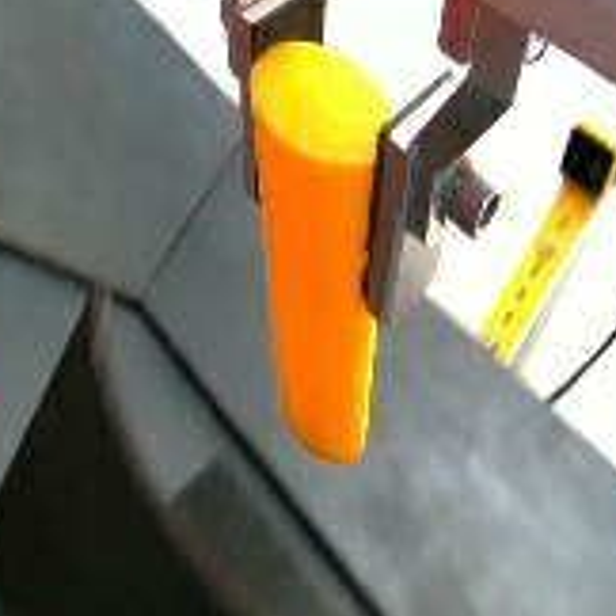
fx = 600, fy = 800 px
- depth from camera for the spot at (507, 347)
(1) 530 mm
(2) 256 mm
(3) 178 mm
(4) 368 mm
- (1)
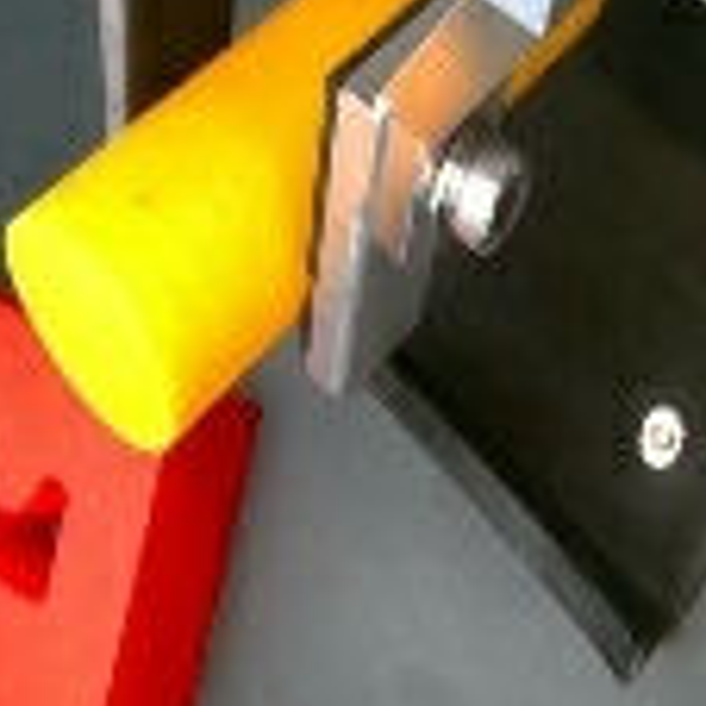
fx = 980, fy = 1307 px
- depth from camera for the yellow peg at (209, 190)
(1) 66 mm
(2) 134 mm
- (2)
